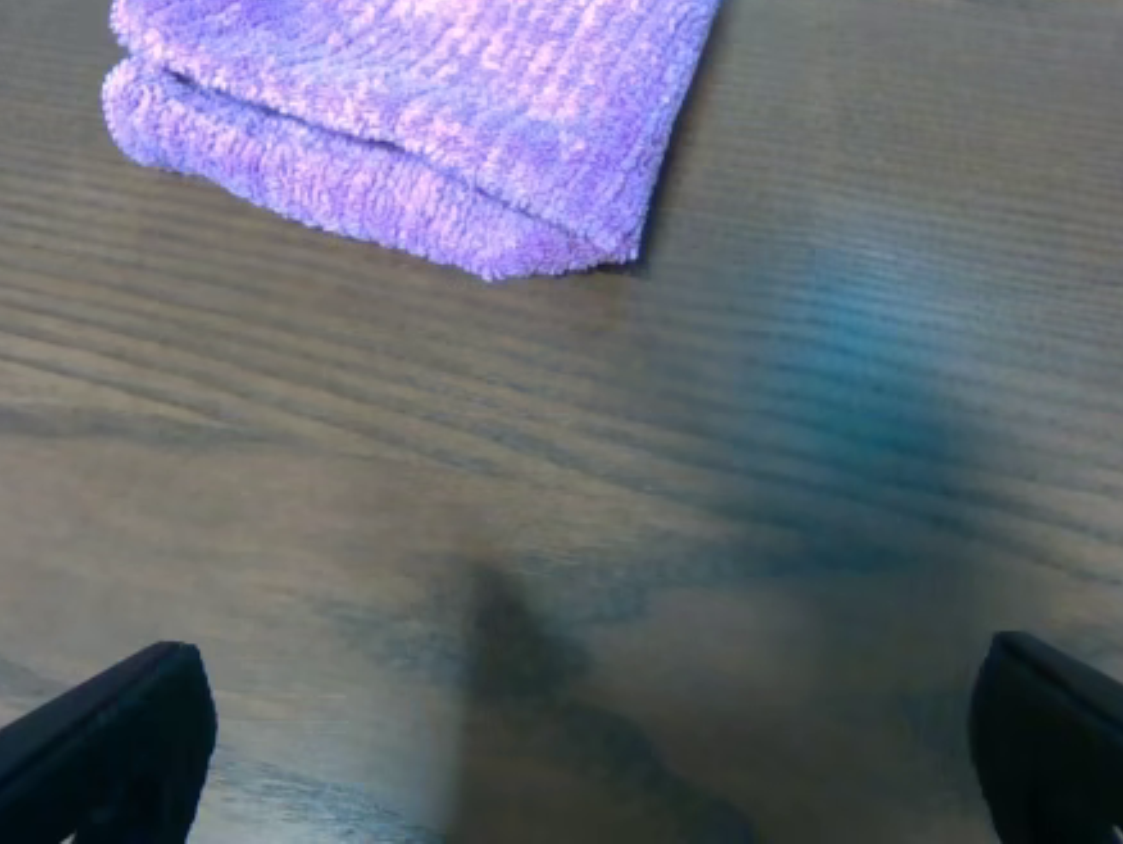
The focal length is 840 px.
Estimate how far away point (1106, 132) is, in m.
0.23
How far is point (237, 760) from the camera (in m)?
0.17
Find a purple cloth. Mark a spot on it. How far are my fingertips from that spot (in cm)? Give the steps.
Where the fingertips would meet: at (568, 679), depth ≈ 9.5 cm
Purple cloth: at (411, 75), depth ≈ 21.5 cm
Forward = object depth - fingertip depth = 21.5 - 9.5 = 12.0 cm
Right of the fingertips ≈ -4.2 cm
Down from the fingertips ≈ -11.3 cm
Distance = √(forward² + right² + down²) = √(12.0² + (-4.2)² + (-11.3)²) = 17.0 cm
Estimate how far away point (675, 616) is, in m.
0.17
